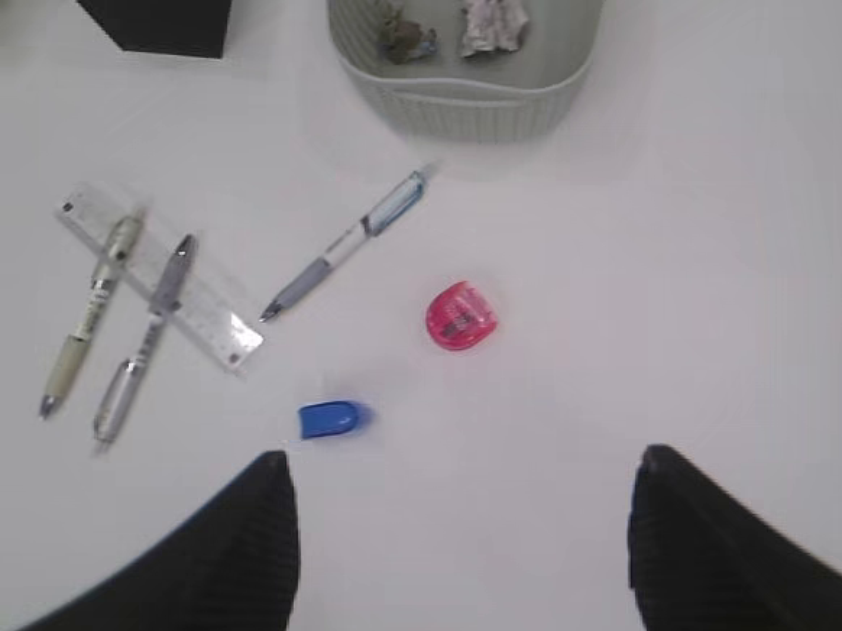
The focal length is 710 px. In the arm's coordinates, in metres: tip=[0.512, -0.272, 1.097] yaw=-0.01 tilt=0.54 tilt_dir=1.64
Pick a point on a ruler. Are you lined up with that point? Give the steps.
Ruler: at (91, 210)
Spot straight below the gripper: (475, 419)
Offset right in the picture ≈ -0.250 m
Offset up in the picture ≈ 0.139 m
Picture right, in the arm's axes = (cos(yaw), sin(yaw)) = (cos(-0.01), sin(-0.01)) = (1.000, -0.010)
Picture up, in the arm's axes = (-sin(yaw), cos(yaw)) = (0.010, 1.000)
Move = offset right · picture right + offset up · picture up = -0.250 · (1.000, -0.010) + 0.139 · (0.010, 1.000) = (-0.249, 0.142) m
New position = tip + move = (0.512, -0.272) + (-0.249, 0.142) = (0.263, -0.130) m
Distance to move = √((-0.249)² + 0.142²) = 0.287 m
Lined up (within 0.02 m)? 0.287 ≥ 0.02, so no
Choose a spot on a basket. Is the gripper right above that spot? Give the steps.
Basket: at (507, 97)
Spot straight below the gripper: (475, 419)
Offset right in the picture ≈ 0.020 m
Offset up in the picture ≈ 0.174 m
Picture right, in the arm's axes = (cos(yaw), sin(yaw)) = (cos(-0.01), sin(-0.01)) = (1.000, -0.010)
Picture up, in the arm's axes = (-sin(yaw), cos(yaw)) = (0.010, 1.000)
Move = offset right · picture right + offset up · picture up = 0.020 · (1.000, -0.010) + 0.174 · (0.010, 1.000) = (0.022, 0.174) m
New position = tip + move = (0.512, -0.272) + (0.022, 0.174) = (0.534, -0.098) m
Distance to move = √(0.022² + 0.174²) = 0.175 m
Lined up (within 0.02 m)? 0.175 ≥ 0.02, so no
